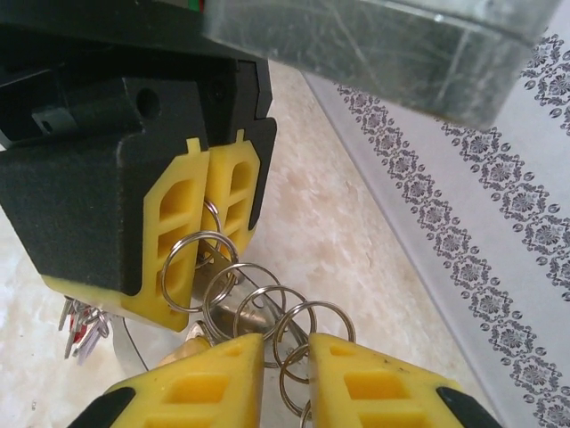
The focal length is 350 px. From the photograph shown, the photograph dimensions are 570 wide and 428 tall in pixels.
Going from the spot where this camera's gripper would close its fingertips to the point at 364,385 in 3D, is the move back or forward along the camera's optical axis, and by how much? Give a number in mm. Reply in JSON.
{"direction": "back", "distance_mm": 22}

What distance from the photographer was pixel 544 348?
53.6 cm

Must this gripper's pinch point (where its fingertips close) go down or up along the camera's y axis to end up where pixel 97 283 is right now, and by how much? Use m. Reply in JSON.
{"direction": "up", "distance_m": 0.020}

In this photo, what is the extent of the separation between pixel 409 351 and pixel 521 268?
23.3cm

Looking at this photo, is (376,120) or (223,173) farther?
(376,120)

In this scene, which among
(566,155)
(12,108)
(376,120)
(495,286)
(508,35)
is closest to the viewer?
(508,35)

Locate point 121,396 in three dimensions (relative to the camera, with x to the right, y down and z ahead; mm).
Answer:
(-29, 31, 61)

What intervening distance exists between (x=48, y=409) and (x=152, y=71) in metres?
0.279

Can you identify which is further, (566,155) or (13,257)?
(566,155)

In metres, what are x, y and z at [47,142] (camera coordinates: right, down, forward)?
(-0.057, -0.018, 0.083)

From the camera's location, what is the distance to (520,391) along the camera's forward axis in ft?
1.835

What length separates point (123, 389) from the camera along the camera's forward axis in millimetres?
63

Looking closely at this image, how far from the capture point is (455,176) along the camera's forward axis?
2.063 ft

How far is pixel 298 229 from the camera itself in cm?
51.7

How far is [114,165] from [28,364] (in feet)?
0.891

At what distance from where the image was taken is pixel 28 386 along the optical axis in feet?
0.812

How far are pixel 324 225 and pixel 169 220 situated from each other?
0.484 m

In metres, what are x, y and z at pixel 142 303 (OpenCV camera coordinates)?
(-0.035, 0.021, 0.086)

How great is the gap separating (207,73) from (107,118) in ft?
0.095

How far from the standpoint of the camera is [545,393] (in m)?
0.537

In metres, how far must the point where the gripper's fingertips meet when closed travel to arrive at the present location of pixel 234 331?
0.018

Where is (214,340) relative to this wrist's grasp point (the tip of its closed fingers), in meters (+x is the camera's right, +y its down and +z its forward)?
(-0.022, 0.001, 0.011)

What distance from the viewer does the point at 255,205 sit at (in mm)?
118

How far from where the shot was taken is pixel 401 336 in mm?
520

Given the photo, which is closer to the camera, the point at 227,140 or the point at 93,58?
the point at 93,58

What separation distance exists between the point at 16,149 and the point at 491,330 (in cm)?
68.5

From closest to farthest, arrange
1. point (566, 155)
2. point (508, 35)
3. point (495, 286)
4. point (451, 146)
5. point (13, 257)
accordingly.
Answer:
point (508, 35), point (13, 257), point (566, 155), point (495, 286), point (451, 146)
